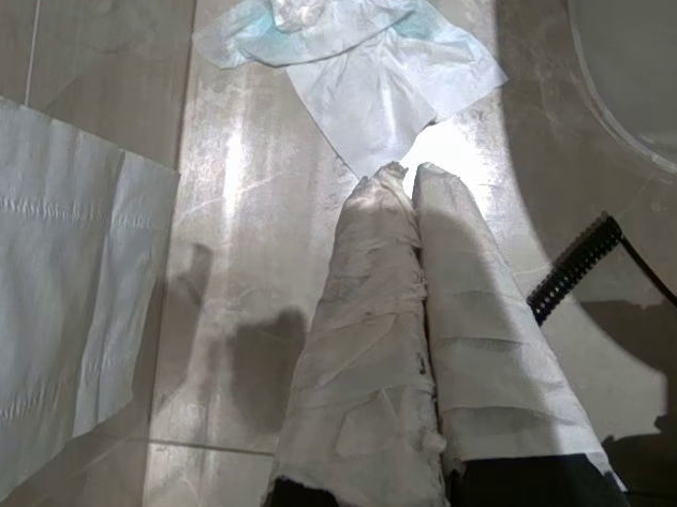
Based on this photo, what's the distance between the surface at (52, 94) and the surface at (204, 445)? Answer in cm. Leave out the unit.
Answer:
36.8
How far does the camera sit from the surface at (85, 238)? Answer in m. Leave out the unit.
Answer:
0.223
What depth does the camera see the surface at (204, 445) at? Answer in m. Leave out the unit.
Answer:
0.637
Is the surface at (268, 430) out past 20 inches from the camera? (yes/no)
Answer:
yes
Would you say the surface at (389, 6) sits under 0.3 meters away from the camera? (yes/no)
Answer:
no
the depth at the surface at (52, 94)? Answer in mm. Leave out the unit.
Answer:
380
